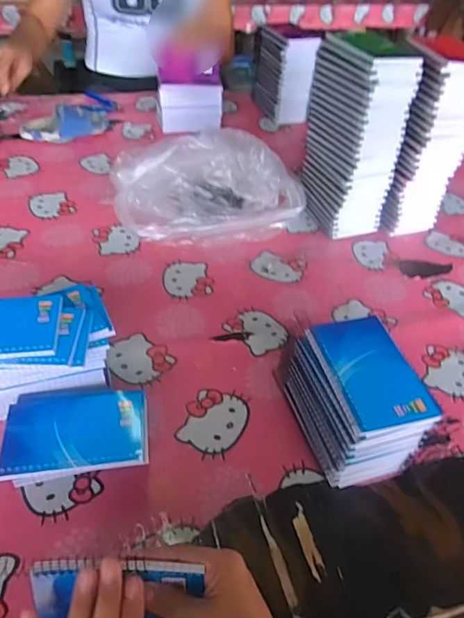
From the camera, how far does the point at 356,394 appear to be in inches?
17.77

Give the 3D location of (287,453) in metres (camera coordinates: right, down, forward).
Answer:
(0.062, 0.159, 0.532)

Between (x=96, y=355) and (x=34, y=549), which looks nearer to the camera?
(x=34, y=549)

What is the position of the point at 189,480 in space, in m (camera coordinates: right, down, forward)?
(-0.044, 0.177, 0.501)

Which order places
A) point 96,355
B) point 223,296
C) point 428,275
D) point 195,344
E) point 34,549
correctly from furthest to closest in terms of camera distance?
point 428,275 > point 223,296 > point 195,344 > point 96,355 > point 34,549

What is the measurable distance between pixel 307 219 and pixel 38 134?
60.1 cm

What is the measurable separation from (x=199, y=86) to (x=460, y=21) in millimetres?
1852

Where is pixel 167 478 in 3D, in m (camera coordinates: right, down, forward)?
(-0.067, 0.176, 0.501)

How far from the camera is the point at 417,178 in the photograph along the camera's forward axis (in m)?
0.781

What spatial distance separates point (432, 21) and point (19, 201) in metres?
2.232

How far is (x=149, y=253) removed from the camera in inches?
30.27

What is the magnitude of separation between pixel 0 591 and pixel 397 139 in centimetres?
76.0

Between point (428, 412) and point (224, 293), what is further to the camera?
point (224, 293)

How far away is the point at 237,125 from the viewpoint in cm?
121.1

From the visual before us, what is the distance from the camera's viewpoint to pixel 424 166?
0.767 metres

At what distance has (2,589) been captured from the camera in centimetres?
41.5

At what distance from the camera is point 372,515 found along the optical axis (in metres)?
0.483

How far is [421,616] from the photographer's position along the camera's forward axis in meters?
0.427

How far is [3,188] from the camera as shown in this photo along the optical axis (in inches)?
34.94

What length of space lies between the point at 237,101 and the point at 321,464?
1053 millimetres

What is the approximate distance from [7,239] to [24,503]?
1.493 feet

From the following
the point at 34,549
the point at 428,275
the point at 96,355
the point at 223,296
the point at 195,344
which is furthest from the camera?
the point at 428,275

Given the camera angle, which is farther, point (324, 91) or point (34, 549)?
point (324, 91)
